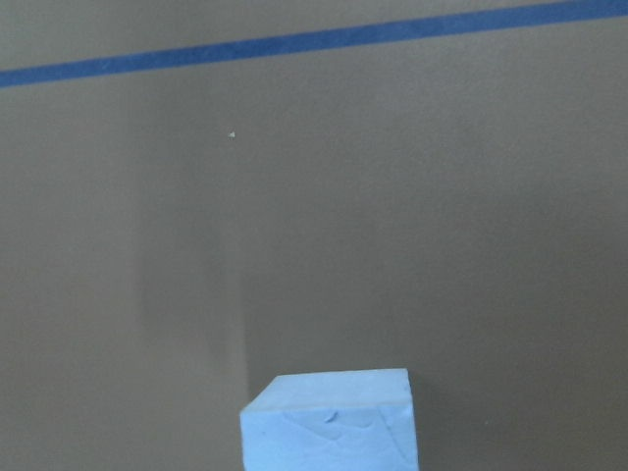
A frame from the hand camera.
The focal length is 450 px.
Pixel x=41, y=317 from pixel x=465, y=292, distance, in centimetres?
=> 21.9 centimetres
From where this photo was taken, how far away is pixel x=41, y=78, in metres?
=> 0.251 metres
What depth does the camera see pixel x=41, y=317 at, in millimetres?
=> 242 millimetres
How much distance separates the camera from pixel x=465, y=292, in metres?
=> 0.208 metres
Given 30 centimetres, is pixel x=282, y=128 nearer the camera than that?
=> yes
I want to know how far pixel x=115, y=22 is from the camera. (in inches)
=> 9.7 inches
